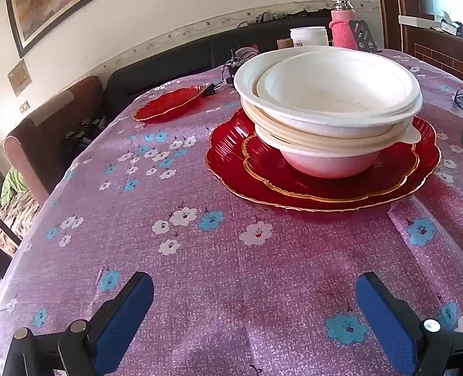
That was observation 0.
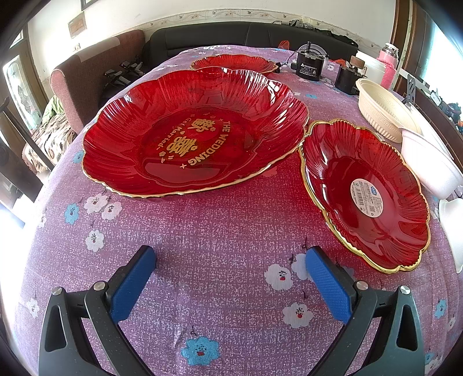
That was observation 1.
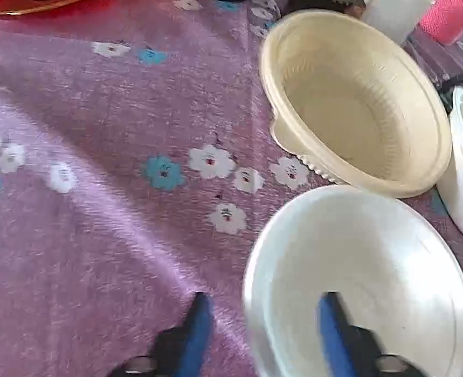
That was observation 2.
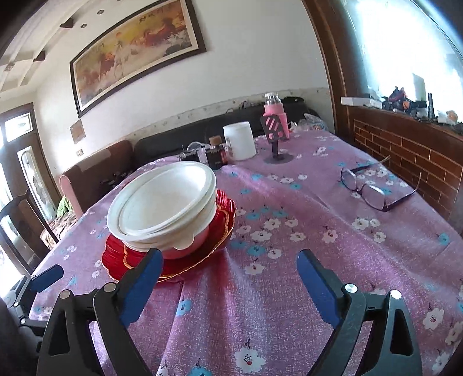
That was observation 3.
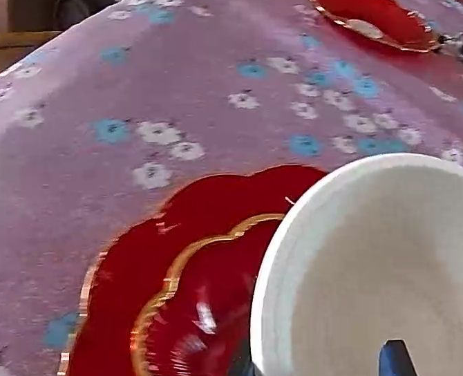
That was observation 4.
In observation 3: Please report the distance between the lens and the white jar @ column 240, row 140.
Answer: Roughly 52 cm
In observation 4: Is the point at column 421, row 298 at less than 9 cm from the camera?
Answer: No
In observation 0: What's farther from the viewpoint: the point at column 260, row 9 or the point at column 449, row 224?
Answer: The point at column 260, row 9
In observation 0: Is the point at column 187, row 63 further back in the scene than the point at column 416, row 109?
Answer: Yes
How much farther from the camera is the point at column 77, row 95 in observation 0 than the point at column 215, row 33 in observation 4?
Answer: 101 cm
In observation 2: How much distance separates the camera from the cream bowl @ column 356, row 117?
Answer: Roughly 24 cm
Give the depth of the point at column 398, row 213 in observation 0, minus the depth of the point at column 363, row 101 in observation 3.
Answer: -75 cm
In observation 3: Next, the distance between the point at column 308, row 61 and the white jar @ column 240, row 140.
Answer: Roughly 169 cm
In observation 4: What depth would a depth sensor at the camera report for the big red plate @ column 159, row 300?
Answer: Roughly 17 cm
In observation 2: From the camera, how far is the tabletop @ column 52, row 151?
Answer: Roughly 17 cm
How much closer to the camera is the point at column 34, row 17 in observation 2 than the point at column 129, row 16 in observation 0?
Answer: 116 cm
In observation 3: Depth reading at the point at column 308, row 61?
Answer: Roughly 142 cm
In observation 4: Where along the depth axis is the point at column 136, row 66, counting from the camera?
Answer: Roughly 31 cm
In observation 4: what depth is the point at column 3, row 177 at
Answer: Roughly 22 cm
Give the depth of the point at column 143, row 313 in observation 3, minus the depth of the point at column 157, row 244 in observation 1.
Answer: 4 cm
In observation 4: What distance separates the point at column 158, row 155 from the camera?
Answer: Roughly 26 cm
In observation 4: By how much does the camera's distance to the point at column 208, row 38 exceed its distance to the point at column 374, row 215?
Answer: Roughly 22 cm
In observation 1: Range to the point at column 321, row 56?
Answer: Roughly 27 cm
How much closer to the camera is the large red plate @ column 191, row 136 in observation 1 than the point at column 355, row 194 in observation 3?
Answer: 9 cm
